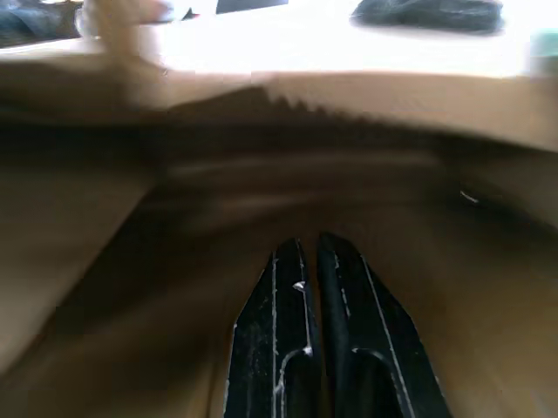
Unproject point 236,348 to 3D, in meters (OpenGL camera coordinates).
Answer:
(-0.007, -0.026, -0.062)

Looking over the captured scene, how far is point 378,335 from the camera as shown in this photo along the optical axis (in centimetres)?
6.2

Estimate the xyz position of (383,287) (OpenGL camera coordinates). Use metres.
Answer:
(0.025, -0.018, -0.077)

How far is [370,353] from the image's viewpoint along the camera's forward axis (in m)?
0.061

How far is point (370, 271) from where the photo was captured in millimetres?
83

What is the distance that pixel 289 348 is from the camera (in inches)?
2.56

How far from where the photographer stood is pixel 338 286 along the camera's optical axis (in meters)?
0.067

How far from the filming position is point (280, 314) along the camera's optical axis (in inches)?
2.55

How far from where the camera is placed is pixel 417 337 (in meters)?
0.066

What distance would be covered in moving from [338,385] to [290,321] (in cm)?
1.7

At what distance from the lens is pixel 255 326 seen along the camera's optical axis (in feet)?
0.206

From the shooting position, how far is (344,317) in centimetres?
6.7

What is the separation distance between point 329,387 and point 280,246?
0.036 metres

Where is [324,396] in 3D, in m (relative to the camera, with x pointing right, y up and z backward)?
(0.011, -0.041, -0.074)
